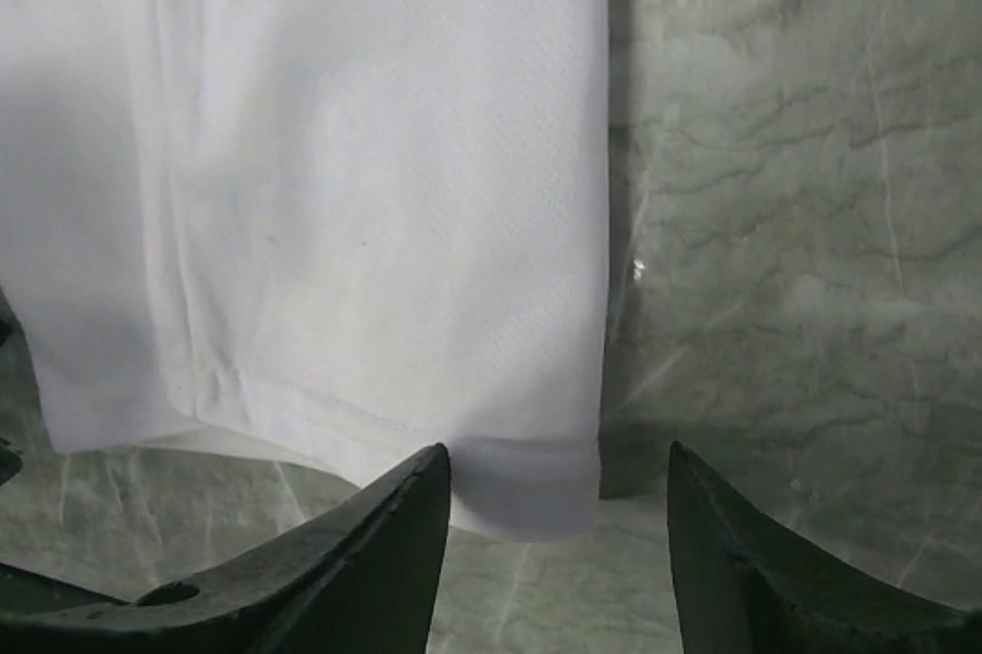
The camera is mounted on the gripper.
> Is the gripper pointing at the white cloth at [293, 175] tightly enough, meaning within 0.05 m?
No
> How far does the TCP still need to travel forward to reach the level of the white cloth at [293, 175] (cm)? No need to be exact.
5 cm
